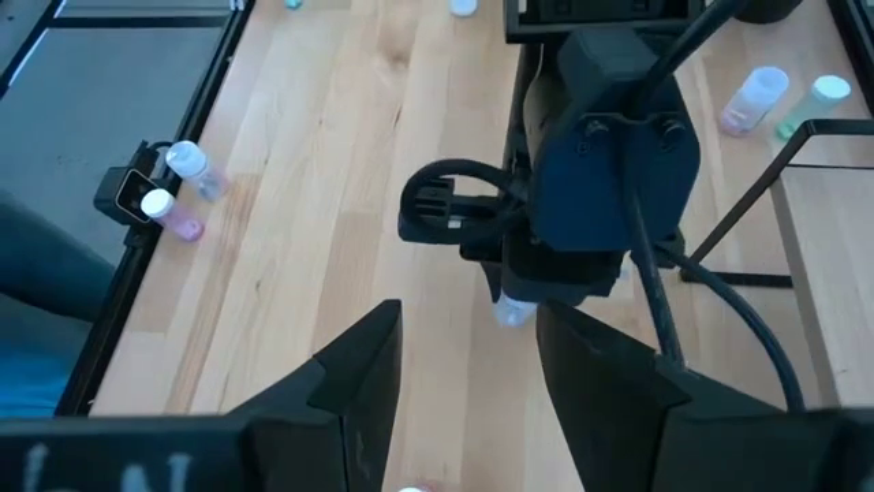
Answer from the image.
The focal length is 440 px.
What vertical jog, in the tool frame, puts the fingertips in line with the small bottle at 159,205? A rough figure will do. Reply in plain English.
In the end effector's frame, the vertical correction needed to align with the small bottle at 159,205 is 0.05 m down.
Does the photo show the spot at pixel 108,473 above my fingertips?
No.
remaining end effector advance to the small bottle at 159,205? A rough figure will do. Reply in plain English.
The fingertips would come level with the small bottle at 159,205 after a forward move of 0.29 m.
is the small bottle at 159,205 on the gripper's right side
No.
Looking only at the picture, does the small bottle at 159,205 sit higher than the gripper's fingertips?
Yes.
